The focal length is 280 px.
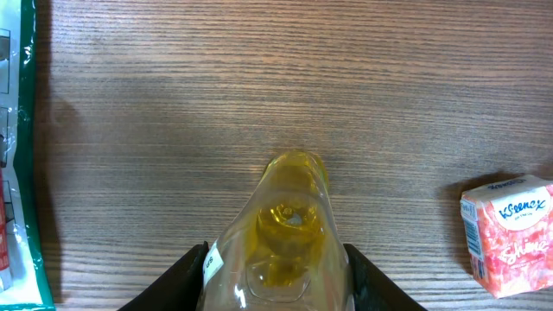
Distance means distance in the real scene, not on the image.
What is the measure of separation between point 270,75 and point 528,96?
0.600 ft

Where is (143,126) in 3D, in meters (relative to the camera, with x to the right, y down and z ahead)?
(-0.091, -0.020, 0.195)

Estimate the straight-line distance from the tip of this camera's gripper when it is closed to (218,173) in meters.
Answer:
0.116

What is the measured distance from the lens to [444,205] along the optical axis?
20.8cm

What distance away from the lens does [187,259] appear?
0.259ft

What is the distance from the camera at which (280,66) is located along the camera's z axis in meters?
0.190

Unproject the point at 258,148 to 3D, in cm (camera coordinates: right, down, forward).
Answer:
(-1.1, -0.5, 19.9)

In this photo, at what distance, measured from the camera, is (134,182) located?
0.661 ft

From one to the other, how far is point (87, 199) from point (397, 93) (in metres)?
0.234

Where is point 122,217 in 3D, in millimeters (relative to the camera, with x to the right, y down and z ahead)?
(-112, 46, 206)

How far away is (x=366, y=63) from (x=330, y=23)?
36 mm

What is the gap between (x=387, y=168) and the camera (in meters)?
0.203

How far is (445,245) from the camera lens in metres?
0.213

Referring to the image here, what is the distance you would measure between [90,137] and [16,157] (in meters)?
0.044

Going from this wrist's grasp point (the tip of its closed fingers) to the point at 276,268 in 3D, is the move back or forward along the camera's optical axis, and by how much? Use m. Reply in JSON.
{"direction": "back", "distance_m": 0.018}

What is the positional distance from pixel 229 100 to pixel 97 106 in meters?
0.092

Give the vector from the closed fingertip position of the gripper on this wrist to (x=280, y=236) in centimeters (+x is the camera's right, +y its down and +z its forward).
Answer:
(0.2, -1.0, -0.9)

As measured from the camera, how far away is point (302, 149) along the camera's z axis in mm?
200

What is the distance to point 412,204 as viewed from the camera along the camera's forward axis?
0.208 m

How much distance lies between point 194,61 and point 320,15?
0.089 m

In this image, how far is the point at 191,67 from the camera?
0.189 meters

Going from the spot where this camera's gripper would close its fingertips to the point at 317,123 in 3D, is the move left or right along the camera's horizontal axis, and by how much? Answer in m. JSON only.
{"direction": "right", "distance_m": 0.031}
